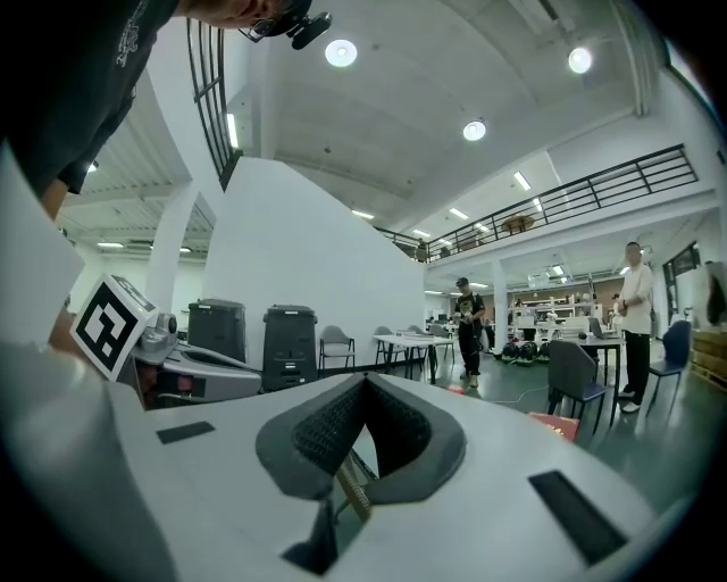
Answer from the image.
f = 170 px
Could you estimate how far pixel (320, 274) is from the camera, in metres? 2.646 metres.
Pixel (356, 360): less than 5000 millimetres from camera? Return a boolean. True
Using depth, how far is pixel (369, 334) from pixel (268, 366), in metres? Just about 1.715 metres.
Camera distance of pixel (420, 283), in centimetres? It's about 372.5 centimetres away.
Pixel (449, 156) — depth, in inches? Roughly 170.2 inches.
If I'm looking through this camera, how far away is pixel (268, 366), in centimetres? Maybe 160.1 centimetres.
